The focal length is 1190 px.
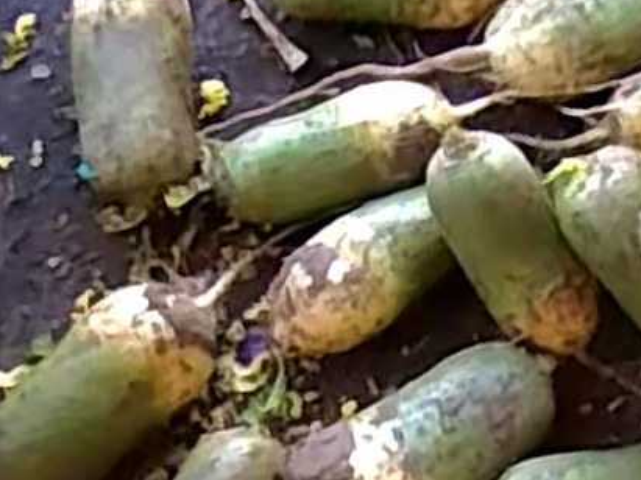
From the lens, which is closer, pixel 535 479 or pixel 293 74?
pixel 535 479

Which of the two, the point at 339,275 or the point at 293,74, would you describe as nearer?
the point at 339,275

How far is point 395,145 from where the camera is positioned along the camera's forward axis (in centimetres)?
69.3

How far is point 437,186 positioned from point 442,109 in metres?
0.090

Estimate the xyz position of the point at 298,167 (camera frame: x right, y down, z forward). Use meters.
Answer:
(-0.013, -0.042, 0.699)

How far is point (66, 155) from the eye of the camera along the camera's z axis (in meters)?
0.759

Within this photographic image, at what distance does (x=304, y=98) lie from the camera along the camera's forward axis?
0.732m

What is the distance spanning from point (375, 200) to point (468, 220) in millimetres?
87

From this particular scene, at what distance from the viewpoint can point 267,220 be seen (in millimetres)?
717

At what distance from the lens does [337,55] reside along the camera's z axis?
2.517 feet

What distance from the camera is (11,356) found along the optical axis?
0.713 m

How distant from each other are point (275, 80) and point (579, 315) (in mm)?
254

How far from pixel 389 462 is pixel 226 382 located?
0.128 m

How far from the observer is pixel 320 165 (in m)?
0.698

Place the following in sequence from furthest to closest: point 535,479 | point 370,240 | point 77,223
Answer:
1. point 77,223
2. point 370,240
3. point 535,479

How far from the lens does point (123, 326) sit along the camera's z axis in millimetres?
643

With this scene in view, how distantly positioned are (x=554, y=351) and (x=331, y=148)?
17.3cm

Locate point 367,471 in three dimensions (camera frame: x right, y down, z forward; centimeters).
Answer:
(2.4, 11.8, 60.8)

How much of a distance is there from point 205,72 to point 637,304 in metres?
0.323

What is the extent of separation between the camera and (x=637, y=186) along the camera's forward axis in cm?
60.5

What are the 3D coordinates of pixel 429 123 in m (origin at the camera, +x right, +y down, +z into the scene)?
(0.063, -0.067, 0.691)

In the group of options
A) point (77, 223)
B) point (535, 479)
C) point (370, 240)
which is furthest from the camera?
point (77, 223)
